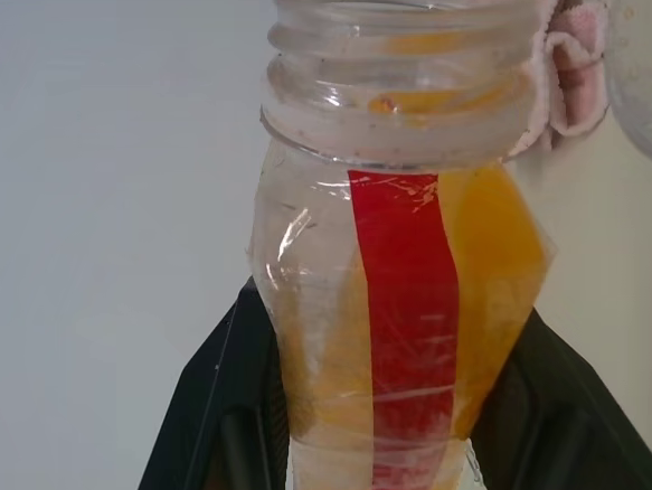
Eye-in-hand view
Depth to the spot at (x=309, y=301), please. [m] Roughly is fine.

Roughly 0.06 metres

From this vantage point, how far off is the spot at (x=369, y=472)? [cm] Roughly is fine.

Roughly 8 centimetres

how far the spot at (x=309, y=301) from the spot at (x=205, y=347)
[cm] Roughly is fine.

Roughly 2 centimetres

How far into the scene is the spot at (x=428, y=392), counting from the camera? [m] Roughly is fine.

Roughly 0.06 metres

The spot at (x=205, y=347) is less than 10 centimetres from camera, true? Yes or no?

Yes

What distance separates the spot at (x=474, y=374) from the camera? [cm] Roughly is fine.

Roughly 6 centimetres

